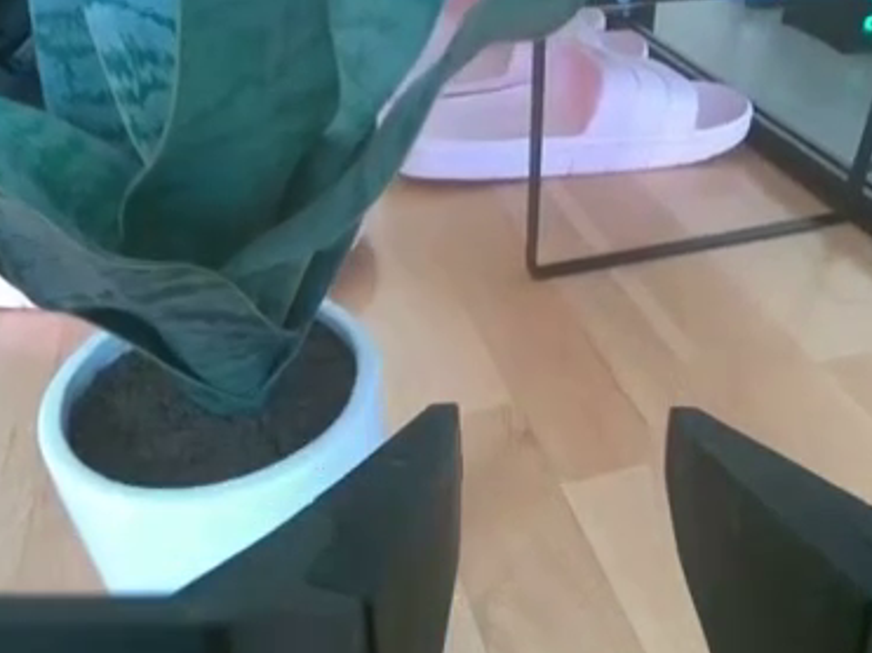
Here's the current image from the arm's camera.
Q1. Give the sideways, vertical and forward/back distances from the fingertips to the white pot seen at <158, 534>.
(A) left 10.1 cm, then up 6.6 cm, then forward 7.2 cm
(B) left 10.1 cm, then down 6.6 cm, then forward 7.2 cm
(C) right 10.1 cm, then up 6.6 cm, then forward 7.2 cm
(D) right 10.1 cm, then down 6.6 cm, then forward 7.2 cm
A1. (B) left 10.1 cm, then down 6.6 cm, then forward 7.2 cm

Q2. Give the sideways, vertical and forward/back distances from the fingertips to the pink slide seen at <633, 118>.
(A) left 7.2 cm, then up 1.0 cm, then forward 40.0 cm
(B) right 7.2 cm, then up 1.0 cm, then forward 40.0 cm
A2. (B) right 7.2 cm, then up 1.0 cm, then forward 40.0 cm

Q3. Give the sideways, vertical and forward/back distances from the fingertips to the plant.
(A) right 8.0 cm, then up 2.5 cm, then forward 5.8 cm
(B) right 8.0 cm, then down 2.5 cm, then forward 5.8 cm
(C) left 8.0 cm, then up 2.5 cm, then forward 5.8 cm
(D) left 8.0 cm, then down 2.5 cm, then forward 5.8 cm
A3. (C) left 8.0 cm, then up 2.5 cm, then forward 5.8 cm

